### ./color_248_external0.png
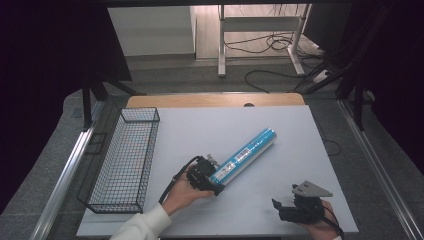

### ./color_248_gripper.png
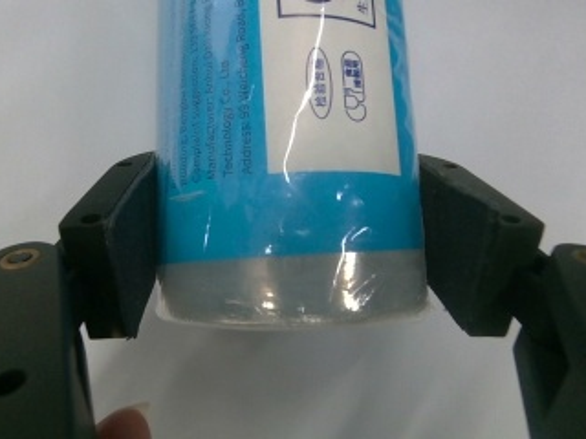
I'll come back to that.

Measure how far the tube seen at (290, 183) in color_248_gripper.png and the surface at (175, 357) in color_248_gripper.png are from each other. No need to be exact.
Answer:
7 centimeters
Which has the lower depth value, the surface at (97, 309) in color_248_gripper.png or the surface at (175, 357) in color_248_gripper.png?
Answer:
the surface at (97, 309) in color_248_gripper.png
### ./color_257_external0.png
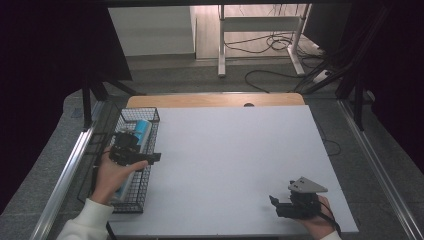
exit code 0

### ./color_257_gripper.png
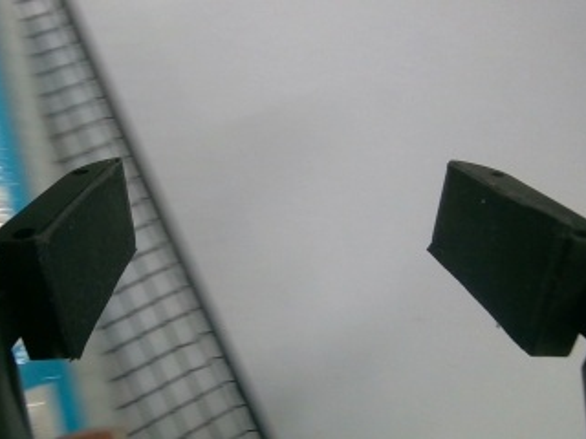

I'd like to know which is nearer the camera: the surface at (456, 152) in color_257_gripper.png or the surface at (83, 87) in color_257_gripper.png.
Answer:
the surface at (83, 87) in color_257_gripper.png
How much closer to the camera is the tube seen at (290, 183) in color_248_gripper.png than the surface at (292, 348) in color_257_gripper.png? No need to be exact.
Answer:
13 centimeters
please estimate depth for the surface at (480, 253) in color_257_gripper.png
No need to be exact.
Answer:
9 centimeters
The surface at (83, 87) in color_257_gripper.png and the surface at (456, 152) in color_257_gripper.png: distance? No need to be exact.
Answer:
23 centimeters
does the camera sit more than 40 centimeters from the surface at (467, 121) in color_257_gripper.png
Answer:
no
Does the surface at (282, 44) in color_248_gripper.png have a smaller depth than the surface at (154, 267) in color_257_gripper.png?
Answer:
yes
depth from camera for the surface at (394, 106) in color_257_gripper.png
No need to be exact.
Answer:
26 centimeters
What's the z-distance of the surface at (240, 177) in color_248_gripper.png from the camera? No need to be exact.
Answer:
8 centimeters
